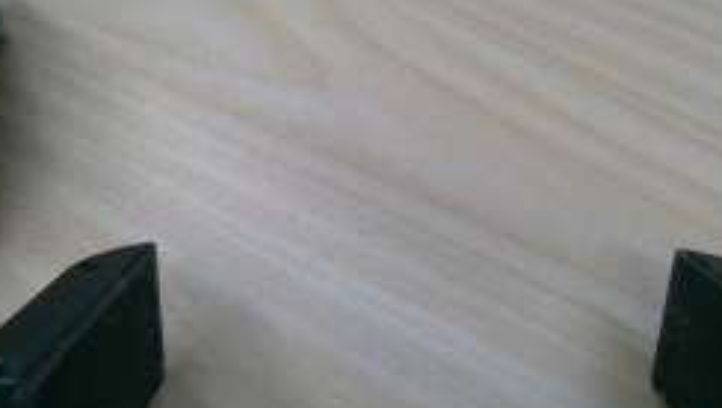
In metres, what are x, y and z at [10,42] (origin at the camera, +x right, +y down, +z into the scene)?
(-0.076, -0.035, 0.138)

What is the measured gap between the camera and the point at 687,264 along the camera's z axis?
82 millimetres

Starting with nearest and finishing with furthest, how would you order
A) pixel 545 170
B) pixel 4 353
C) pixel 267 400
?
pixel 4 353, pixel 267 400, pixel 545 170

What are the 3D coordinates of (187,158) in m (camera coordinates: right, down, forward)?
(-0.033, -0.009, 0.124)

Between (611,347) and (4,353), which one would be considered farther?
(611,347)

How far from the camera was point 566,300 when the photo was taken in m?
0.111

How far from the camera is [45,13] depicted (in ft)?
0.469

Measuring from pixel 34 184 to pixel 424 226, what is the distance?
0.240 ft

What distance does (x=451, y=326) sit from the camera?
10.8 cm

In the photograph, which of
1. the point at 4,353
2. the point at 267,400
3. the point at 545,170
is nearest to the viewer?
the point at 4,353

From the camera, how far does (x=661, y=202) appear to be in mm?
122

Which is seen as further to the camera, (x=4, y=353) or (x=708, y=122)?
(x=708, y=122)

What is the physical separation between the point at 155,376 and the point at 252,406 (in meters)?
0.016

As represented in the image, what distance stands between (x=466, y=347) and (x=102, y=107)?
0.085 m

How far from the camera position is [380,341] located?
106 millimetres

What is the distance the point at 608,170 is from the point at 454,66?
38 millimetres

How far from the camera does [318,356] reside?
10.4 centimetres

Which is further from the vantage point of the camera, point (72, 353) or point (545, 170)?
point (545, 170)

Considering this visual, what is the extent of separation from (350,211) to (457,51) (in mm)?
46

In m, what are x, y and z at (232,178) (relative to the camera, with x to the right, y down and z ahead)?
(-0.024, -0.005, 0.121)

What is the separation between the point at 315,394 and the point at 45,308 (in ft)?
0.151

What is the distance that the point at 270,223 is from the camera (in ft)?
0.383

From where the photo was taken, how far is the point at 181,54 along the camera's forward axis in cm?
13.7
